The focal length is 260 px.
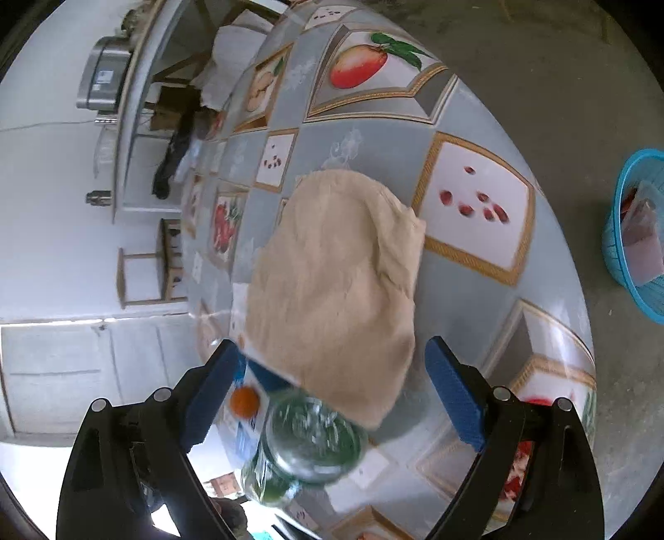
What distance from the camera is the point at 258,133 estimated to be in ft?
0.88

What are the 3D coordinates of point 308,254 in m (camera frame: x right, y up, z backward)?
(-0.012, 0.012, -0.155)

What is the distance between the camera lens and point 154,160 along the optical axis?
146.4 centimetres

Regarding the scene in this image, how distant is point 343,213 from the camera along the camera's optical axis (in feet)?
0.49

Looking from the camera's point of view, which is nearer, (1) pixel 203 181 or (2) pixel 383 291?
(2) pixel 383 291

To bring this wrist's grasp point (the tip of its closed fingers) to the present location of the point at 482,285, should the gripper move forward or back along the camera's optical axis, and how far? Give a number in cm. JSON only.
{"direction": "back", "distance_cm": 2.6}

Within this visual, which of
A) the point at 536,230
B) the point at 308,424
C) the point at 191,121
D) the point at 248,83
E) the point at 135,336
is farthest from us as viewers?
the point at 135,336

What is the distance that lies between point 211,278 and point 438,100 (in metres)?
0.38

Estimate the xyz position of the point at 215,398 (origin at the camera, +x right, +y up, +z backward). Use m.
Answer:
(-0.043, -0.047, -0.081)

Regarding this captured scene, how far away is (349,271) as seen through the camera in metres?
0.14

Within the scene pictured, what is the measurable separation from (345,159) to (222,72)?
119.5 cm

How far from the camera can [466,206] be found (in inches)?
4.25

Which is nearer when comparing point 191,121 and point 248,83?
point 248,83

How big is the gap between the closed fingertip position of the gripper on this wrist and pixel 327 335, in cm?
0.8

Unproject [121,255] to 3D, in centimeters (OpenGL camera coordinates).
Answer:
(-136.9, 12.6, -127.6)

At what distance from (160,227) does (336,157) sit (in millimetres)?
1505

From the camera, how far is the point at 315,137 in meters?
0.19

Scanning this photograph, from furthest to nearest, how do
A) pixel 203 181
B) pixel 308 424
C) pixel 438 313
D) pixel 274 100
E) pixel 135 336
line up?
1. pixel 135 336
2. pixel 203 181
3. pixel 274 100
4. pixel 308 424
5. pixel 438 313

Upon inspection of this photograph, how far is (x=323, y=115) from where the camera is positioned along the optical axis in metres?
0.18

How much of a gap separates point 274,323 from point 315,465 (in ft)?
0.31

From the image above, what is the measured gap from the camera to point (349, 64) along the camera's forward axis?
15.6cm

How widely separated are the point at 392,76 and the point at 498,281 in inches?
5.77

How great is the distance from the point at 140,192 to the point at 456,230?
2166 mm

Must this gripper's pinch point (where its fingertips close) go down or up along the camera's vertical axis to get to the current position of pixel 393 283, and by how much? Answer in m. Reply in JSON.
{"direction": "up", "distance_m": 0.032}

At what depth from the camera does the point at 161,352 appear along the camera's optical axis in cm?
155.0

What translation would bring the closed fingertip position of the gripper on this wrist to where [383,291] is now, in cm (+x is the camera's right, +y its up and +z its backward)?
(2.8, 2.8, -0.2)
